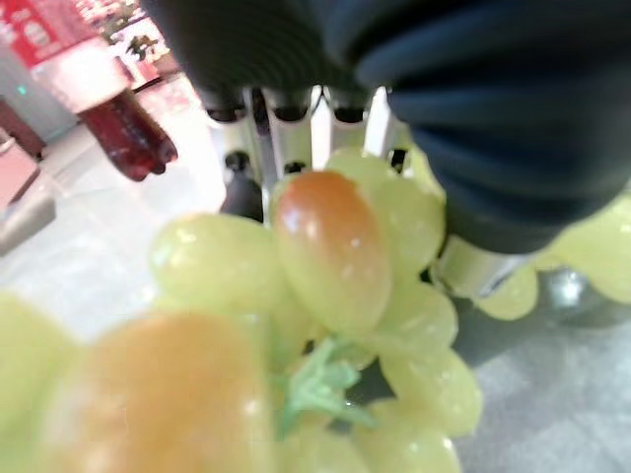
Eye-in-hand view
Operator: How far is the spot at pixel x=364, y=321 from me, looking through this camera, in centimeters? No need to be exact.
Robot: The estimated depth of the spot at pixel x=364, y=321 from the camera is 7 centimeters.
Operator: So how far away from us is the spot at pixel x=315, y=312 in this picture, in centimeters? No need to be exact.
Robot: The spot at pixel x=315, y=312 sits 7 centimeters from the camera.
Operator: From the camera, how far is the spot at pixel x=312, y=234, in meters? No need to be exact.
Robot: The estimated depth of the spot at pixel x=312, y=234 from the camera is 0.07 meters.
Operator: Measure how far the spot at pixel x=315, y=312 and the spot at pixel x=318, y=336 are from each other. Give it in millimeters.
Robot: The spot at pixel x=318, y=336 lies at a distance from the spot at pixel x=315, y=312 of about 15 millimeters.
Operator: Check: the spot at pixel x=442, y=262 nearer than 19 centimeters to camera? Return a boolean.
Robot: True
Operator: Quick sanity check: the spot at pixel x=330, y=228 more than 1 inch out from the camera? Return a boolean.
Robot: True
